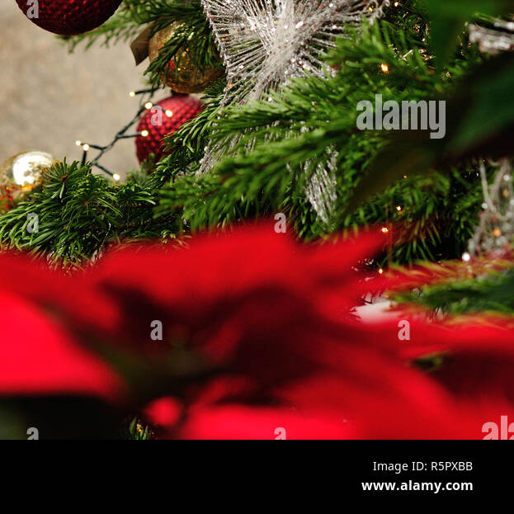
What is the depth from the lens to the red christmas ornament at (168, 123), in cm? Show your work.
Edge pixels: (194, 97), (139, 163)
Actual size across the line of sight ≈ 7.0 cm
Size in pixels = √((194 − 139)² + (163 − 97)²) = 86 px
Focal length ≈ 3200 px
Distance from the camera = focal length × actual size / size in pixels = 3200 × 7.0 / 86 = 260.5 cm
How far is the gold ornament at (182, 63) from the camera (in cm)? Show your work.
Edge pixels: (153, 34), (203, 90)
Actual size across the line of sight ≈ 5.9 cm
Size in pixels = √((203 − 153)² + (90 − 34)²) = 75 px
Distance from the camera = focal length × actual size / size in pixels = 3200 × 5.9 / 75 = 251.7 cm
